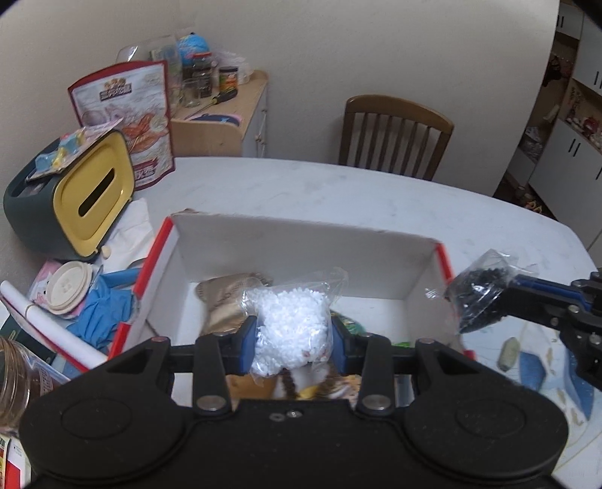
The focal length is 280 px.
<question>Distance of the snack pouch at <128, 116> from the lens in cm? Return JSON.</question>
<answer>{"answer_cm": 34.8}</answer>
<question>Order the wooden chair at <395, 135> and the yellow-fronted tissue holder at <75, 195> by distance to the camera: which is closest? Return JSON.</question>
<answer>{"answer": "yellow-fronted tissue holder"}</answer>
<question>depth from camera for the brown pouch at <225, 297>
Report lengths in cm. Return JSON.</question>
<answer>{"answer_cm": 27.1}</answer>
